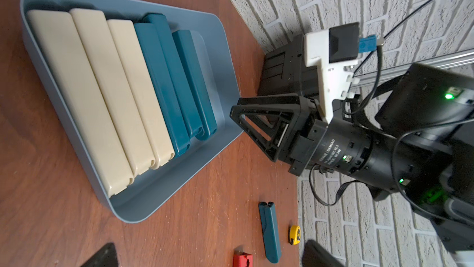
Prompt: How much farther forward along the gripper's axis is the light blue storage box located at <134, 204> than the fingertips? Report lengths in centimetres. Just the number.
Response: 8.5

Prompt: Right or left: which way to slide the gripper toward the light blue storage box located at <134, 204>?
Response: left

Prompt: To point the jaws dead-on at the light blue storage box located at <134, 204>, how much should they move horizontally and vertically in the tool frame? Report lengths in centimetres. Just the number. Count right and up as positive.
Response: -8.1, -5.7

